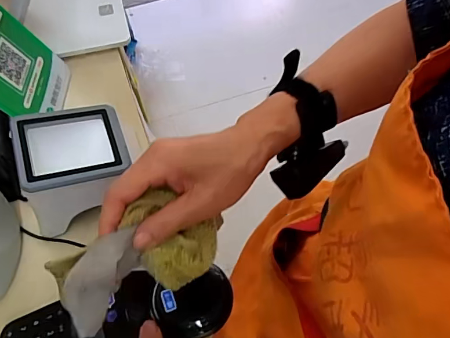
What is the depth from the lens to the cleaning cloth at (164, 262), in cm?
29.5
